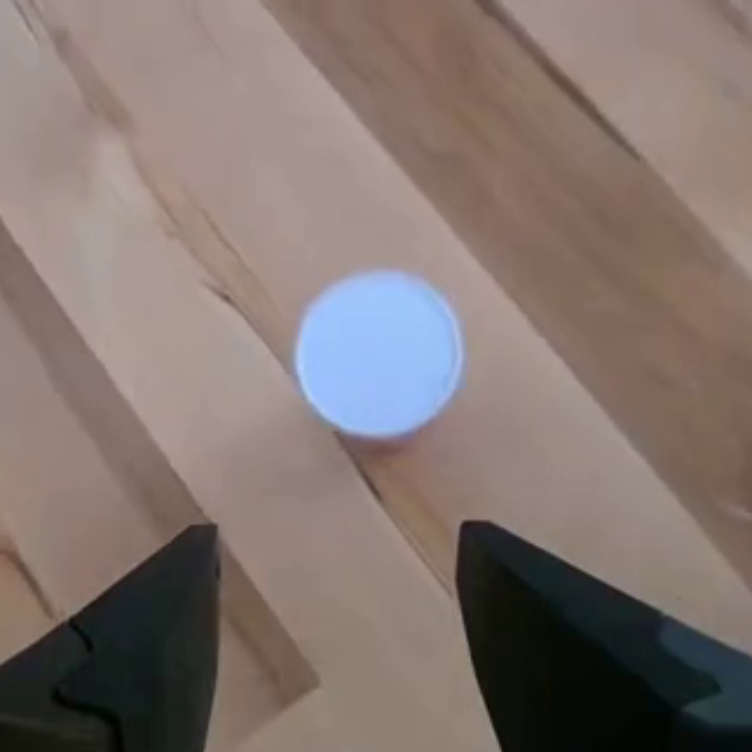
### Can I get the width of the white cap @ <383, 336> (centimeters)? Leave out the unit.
2.6

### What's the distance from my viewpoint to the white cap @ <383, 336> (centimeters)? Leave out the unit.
11.8

